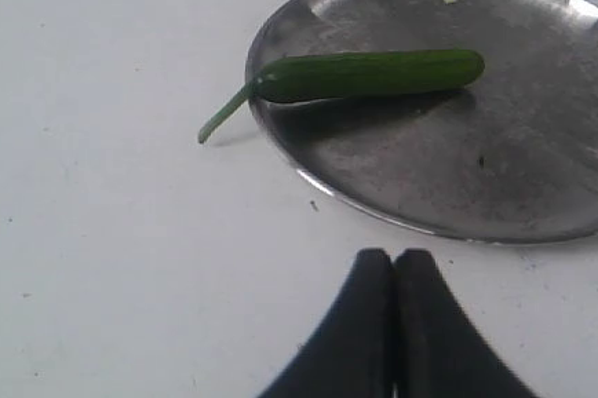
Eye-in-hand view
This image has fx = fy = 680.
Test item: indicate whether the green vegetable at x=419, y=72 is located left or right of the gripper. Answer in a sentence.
I'm going with right.
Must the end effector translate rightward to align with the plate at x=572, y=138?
yep
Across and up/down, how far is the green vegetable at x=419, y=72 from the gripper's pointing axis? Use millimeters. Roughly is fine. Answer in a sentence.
It's 17 mm right and 31 mm down in the gripper's frame.
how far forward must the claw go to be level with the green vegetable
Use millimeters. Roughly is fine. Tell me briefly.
About 242 mm along the axis.
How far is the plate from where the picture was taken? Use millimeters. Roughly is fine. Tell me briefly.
354 mm or so.
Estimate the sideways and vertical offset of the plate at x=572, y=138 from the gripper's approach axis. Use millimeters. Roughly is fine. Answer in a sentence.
The alignment correction needed for the plate at x=572, y=138 in the gripper's frame is 96 mm right and 62 mm down.
